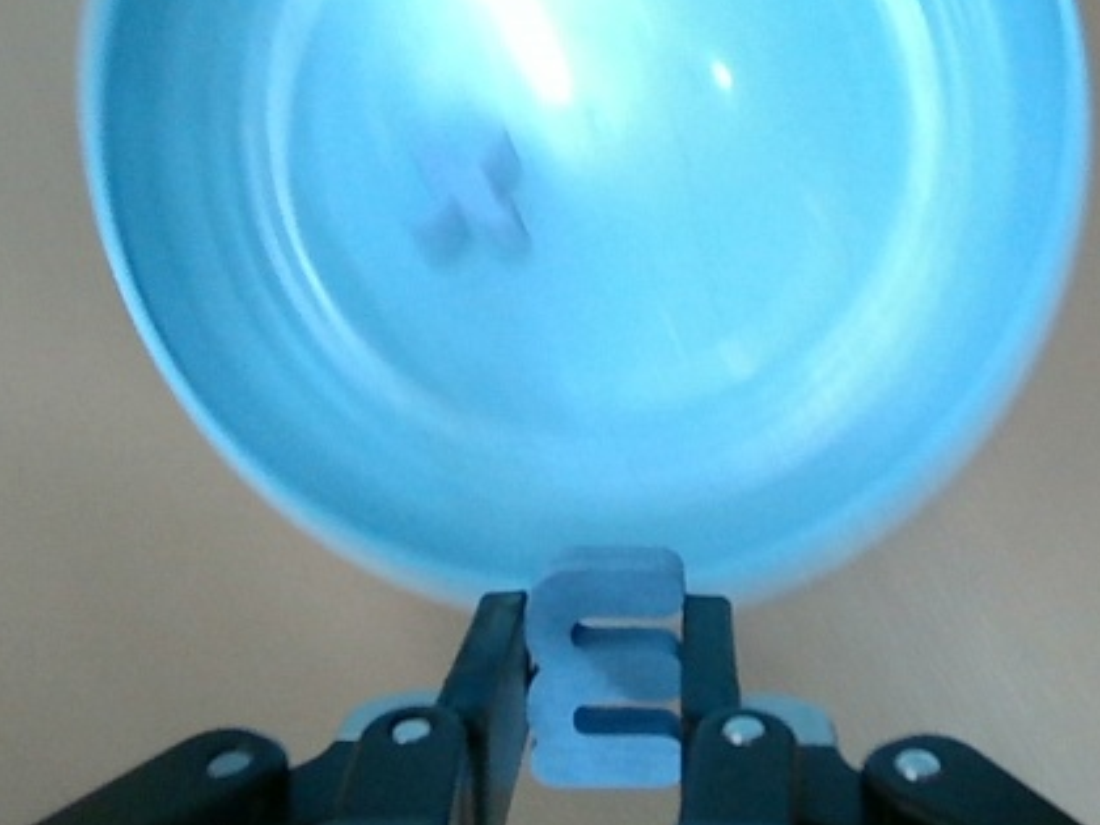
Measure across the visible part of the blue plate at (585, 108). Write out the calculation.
True span ≈ 19.9 cm
Edge pixels: (85, 133), (1085, 133)
Apparent span = 1085 − 85 = 1000 px
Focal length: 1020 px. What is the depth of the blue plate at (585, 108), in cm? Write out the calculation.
Depth = focal length × true span / apparent span = 1020 × 19.9 / 1000 = 20.3 cm
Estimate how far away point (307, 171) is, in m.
0.22
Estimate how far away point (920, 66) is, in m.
0.22
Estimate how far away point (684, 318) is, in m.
0.23
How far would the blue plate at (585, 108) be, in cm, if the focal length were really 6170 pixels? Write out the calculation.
Depth = focal length × true span / apparent span = 6170 × 19.9 / 1000 = 122.8 cm
